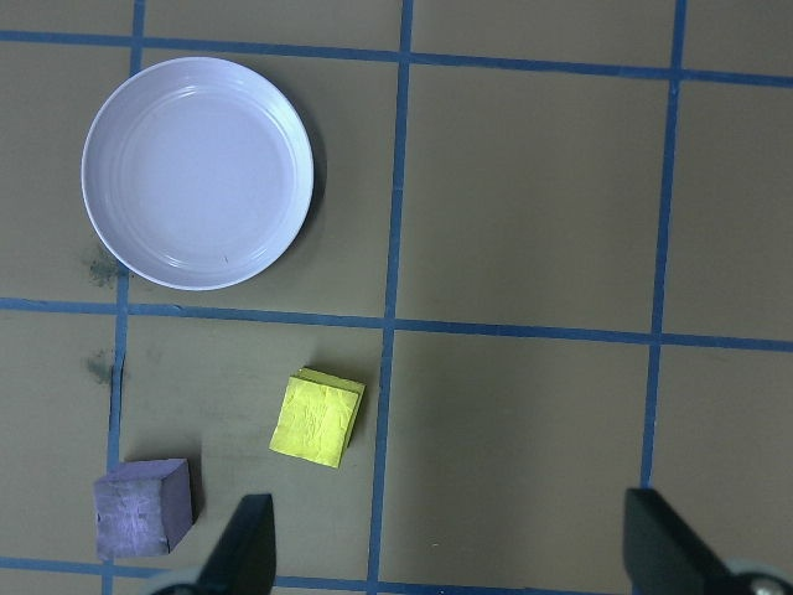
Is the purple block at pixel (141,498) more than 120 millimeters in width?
No
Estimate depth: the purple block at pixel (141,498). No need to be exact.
Around 46 centimeters
